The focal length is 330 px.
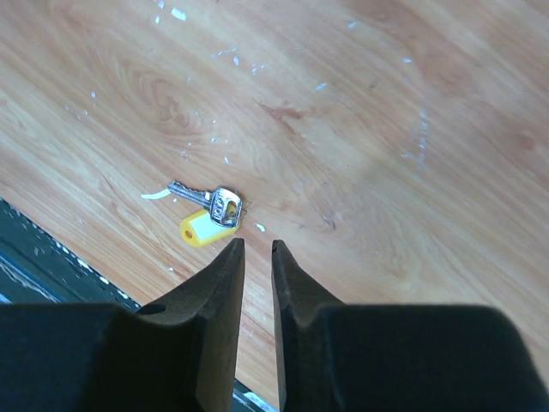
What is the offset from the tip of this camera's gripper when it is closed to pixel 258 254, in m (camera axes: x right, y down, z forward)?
(-0.002, 0.013, 0.068)

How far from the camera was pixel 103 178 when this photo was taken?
0.233 m

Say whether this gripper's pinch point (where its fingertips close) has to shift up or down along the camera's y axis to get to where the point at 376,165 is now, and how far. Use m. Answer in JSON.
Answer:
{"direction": "up", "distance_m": 0.039}

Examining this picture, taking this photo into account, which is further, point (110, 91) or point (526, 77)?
point (110, 91)

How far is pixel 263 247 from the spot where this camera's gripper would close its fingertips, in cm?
6.5

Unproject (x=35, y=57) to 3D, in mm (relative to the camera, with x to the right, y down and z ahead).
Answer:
(-150, -92, 209)

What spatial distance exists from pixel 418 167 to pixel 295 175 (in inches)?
2.49

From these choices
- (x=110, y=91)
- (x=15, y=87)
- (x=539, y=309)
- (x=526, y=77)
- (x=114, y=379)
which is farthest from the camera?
(x=15, y=87)

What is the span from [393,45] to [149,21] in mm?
126

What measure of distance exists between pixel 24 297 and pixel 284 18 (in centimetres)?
34.7

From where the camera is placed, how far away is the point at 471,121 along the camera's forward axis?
150mm

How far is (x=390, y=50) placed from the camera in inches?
5.84

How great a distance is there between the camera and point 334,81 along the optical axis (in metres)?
0.161

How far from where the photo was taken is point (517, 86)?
0.139m

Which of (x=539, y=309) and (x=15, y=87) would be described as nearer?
(x=539, y=309)

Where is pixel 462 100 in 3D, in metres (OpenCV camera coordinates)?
(0.085, -0.046, 0.148)

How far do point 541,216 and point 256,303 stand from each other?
17.2cm

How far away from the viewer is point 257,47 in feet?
0.543

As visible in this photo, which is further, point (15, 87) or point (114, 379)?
point (15, 87)

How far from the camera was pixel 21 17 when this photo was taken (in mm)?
201

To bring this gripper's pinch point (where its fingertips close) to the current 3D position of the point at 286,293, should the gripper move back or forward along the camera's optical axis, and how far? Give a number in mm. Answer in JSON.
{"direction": "back", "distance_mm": 63}

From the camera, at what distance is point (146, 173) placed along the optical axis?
219 mm

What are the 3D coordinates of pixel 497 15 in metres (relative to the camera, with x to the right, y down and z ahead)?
(0.090, -0.075, 0.132)

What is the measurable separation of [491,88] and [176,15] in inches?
6.08

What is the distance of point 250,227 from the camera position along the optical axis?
0.211 meters

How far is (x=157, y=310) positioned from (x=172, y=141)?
14.9cm

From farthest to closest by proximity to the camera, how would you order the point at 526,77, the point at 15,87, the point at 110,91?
the point at 15,87, the point at 110,91, the point at 526,77
